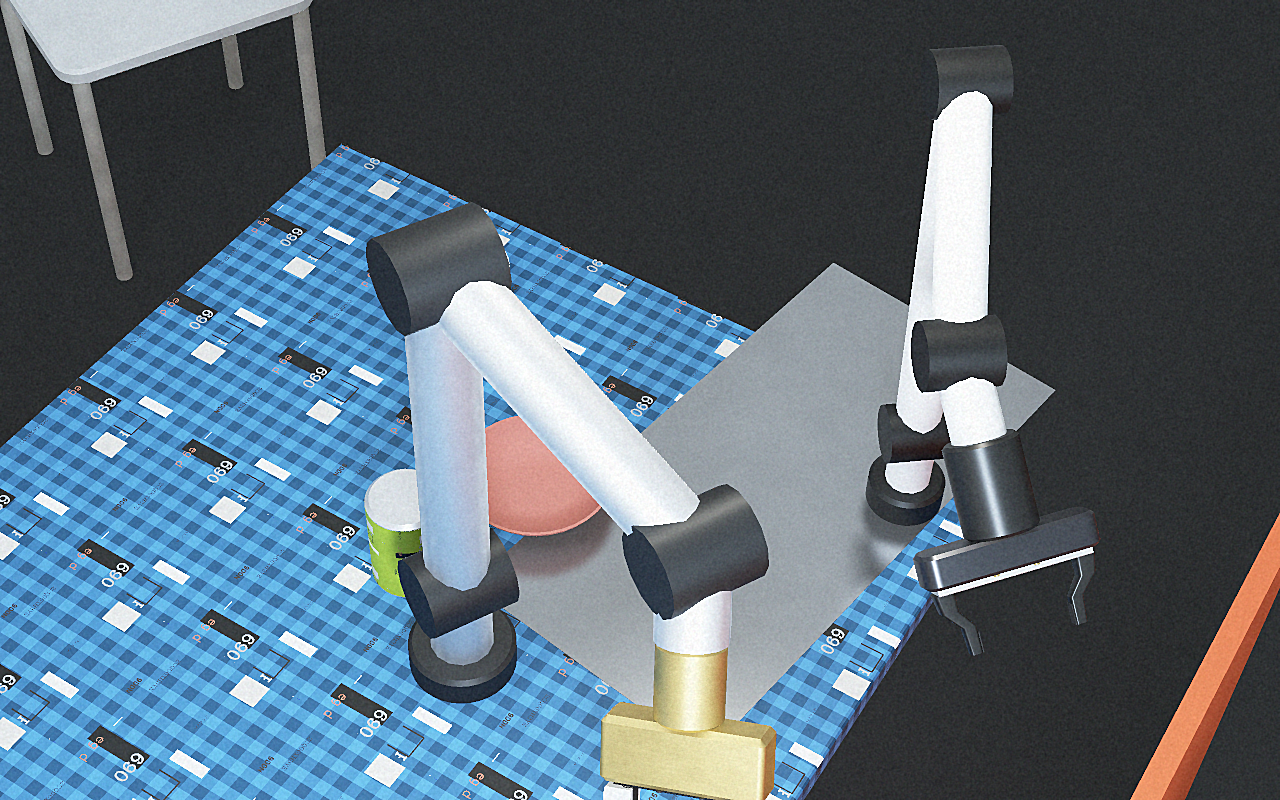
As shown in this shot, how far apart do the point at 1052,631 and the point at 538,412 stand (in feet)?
5.72

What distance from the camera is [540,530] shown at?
193.2cm

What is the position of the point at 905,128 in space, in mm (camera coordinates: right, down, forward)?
(504, -516, 3781)

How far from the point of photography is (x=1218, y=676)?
1595mm

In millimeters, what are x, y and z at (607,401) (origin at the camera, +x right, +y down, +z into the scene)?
(-24, 1, 1460)

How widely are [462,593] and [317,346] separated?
486 millimetres

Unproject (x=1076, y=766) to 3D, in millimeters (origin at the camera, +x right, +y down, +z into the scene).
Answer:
(625, 525, 2850)

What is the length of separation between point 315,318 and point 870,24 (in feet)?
7.01

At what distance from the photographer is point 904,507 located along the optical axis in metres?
1.94

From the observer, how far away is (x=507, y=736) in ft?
5.87

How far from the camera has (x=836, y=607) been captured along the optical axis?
6.216 feet

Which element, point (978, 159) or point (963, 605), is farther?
point (963, 605)

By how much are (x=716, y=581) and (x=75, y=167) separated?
251.2cm

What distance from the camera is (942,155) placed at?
161.9 centimetres

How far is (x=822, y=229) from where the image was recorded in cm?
358.7

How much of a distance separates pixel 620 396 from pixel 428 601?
0.44m

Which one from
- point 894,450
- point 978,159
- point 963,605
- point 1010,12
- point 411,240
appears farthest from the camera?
point 1010,12

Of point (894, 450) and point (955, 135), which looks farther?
point (894, 450)

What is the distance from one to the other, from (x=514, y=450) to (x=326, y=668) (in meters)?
0.30

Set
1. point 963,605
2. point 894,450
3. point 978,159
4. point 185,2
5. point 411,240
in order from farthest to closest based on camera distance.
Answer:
point 185,2
point 963,605
point 894,450
point 978,159
point 411,240

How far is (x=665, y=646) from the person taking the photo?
147.2 cm

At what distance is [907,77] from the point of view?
388.4cm

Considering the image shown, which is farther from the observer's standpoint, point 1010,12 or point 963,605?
point 1010,12
